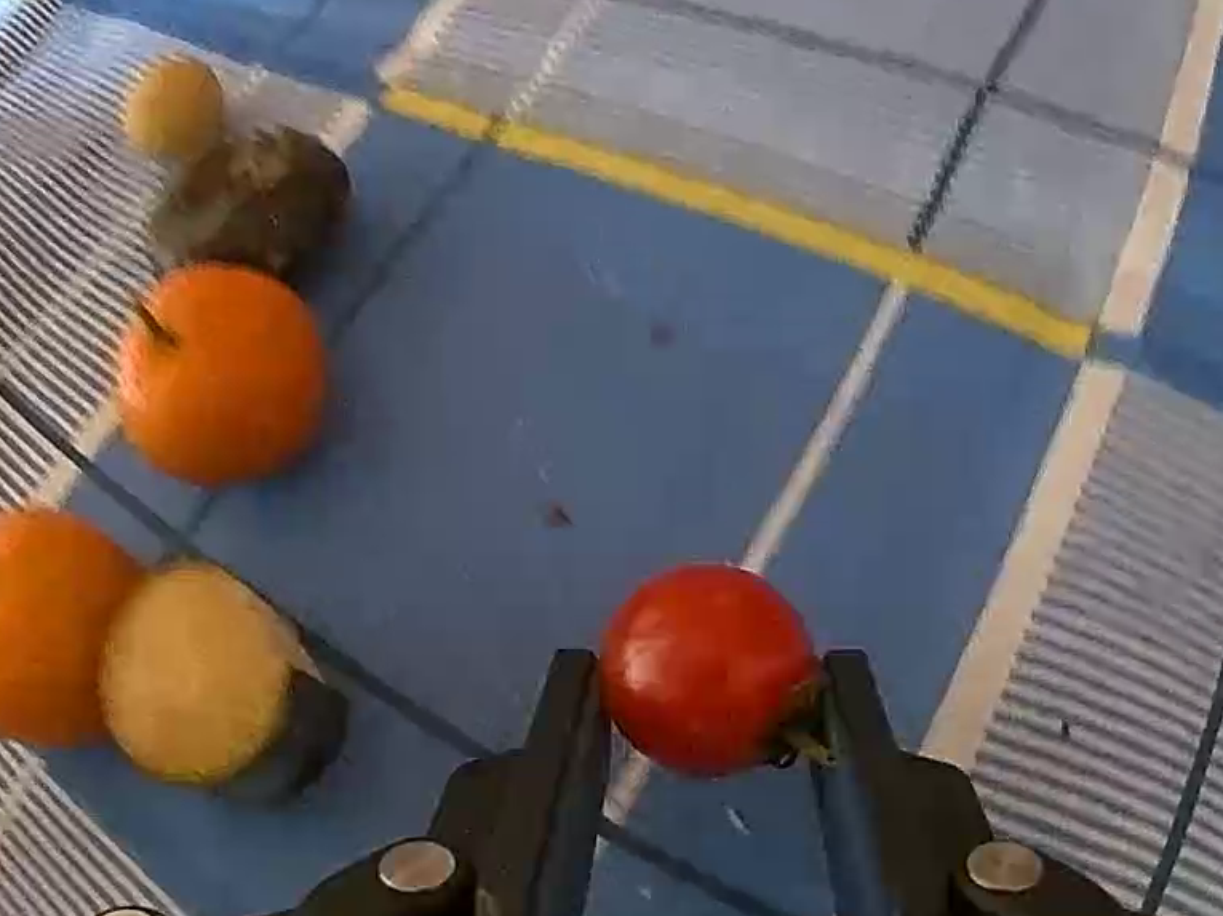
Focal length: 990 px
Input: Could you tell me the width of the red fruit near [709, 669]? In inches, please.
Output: Somewhere near 1.0 in.
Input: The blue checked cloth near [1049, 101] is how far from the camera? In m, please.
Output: The depth is 0.191 m.
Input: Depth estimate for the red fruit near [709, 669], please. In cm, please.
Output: 10.6 cm or so.
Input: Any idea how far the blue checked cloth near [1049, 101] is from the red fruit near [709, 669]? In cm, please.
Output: That's roughly 14.6 cm.
